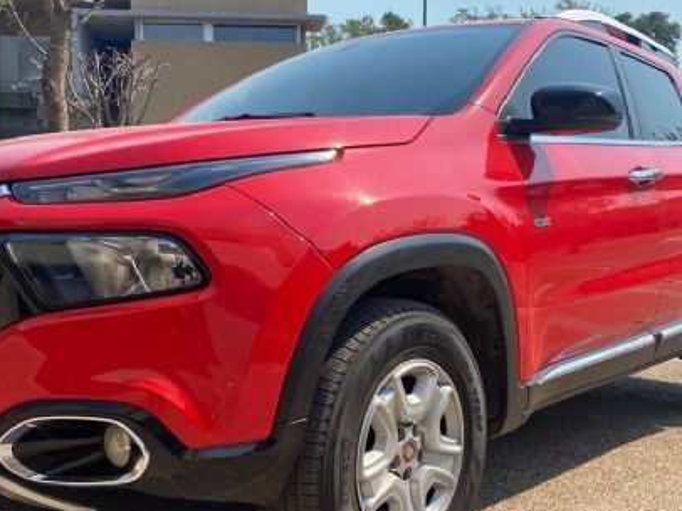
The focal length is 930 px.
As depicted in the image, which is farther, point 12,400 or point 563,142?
point 563,142

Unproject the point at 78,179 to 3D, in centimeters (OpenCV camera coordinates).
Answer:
(-65, -19, 226)

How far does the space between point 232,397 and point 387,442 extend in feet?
1.86

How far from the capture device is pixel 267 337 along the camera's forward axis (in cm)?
223

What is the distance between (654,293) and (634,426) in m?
1.19

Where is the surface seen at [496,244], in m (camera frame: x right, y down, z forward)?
(0.48, -0.03, 2.90)

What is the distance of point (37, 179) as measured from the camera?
2.28 metres

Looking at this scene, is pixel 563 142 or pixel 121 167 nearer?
pixel 121 167

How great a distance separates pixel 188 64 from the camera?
2626 centimetres

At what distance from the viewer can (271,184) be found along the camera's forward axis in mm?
2325

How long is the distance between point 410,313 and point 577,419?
8.44 feet

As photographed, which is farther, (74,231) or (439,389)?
(439,389)

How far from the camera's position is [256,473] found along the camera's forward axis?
2261 mm

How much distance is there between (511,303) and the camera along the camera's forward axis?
9.77 feet

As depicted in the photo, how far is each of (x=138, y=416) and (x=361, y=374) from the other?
60cm

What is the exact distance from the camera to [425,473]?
2687 millimetres

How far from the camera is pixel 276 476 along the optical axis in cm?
229

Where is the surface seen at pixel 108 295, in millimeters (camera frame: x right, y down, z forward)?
(-551, 93, 2172)

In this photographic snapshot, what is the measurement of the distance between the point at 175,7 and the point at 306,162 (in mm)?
25174

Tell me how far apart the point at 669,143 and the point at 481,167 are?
1.66m

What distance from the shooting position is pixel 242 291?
2204 mm

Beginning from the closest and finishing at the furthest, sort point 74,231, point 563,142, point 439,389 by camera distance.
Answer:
point 74,231 < point 439,389 < point 563,142

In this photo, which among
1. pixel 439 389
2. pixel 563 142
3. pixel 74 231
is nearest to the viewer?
pixel 74 231
